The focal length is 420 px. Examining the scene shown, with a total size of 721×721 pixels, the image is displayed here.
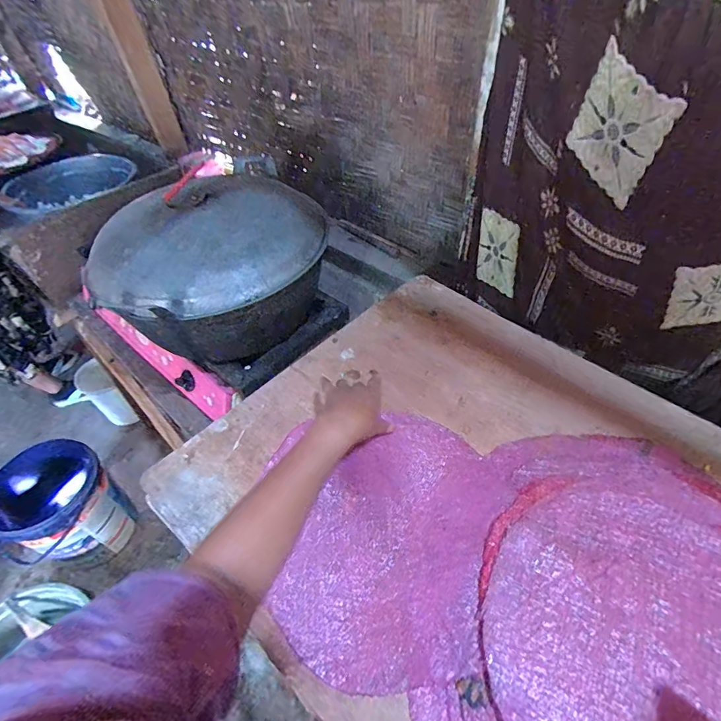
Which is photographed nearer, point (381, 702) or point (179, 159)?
point (381, 702)

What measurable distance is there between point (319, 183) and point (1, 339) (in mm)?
1277

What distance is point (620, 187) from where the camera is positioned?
22.42 inches

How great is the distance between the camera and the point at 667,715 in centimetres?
40.2

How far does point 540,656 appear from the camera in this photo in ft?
1.427

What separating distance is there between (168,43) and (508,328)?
1.534m

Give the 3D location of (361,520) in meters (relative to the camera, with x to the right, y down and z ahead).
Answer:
(0.001, 0.206, 0.543)

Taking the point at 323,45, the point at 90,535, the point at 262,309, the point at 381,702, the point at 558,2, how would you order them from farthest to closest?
the point at 90,535 → the point at 323,45 → the point at 262,309 → the point at 558,2 → the point at 381,702

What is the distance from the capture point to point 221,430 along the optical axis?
0.658 meters

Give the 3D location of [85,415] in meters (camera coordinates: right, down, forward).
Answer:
(-1.187, 0.238, 1.819)

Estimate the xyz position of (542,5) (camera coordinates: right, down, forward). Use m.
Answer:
(0.222, -0.434, 0.515)

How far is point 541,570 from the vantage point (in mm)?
487

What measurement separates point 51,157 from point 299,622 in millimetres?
1914

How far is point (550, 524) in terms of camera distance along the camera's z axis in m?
0.515

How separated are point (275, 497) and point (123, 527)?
4.362ft

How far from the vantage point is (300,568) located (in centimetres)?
49.8

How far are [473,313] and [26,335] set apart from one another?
65.62 inches

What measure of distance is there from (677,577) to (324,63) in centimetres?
117.2

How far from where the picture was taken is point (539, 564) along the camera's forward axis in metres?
0.490

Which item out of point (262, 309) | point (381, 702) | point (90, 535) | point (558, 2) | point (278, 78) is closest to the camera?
point (381, 702)

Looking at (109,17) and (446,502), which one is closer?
(446,502)

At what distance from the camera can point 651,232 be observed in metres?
0.577

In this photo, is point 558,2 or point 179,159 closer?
point 558,2
